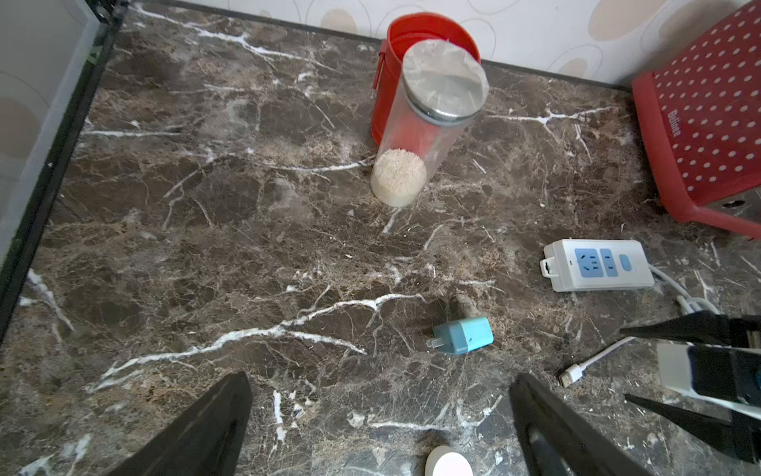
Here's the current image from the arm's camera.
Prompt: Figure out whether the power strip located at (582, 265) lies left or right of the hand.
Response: Right

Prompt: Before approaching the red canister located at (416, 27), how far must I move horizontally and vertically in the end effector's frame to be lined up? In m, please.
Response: Right 0.042 m; up 0.147 m

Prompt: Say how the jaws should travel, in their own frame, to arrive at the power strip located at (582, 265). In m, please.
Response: Right 0.251 m; down 0.087 m; forward 0.213 m

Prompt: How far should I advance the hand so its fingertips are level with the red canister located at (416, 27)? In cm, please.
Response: Approx. 28.6 cm

